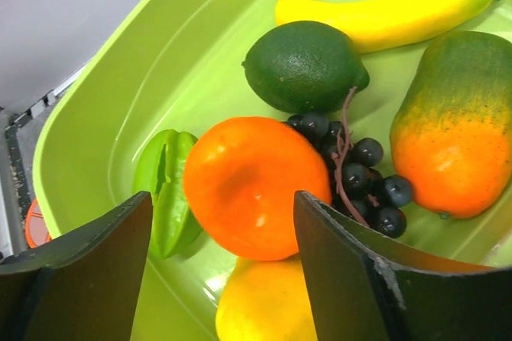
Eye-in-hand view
**Someone who gets it wrong says the banana is on which side of the gripper in the camera view, left or right?**
left

**Which way, left or right, should a helper shove the banana, as seen by the camera, so the gap between it and the gripper grows?**
right

**Say someone nudges the tray at pixel (134, 76) straight toward the middle of the picture. Would it slide right or left?**
right

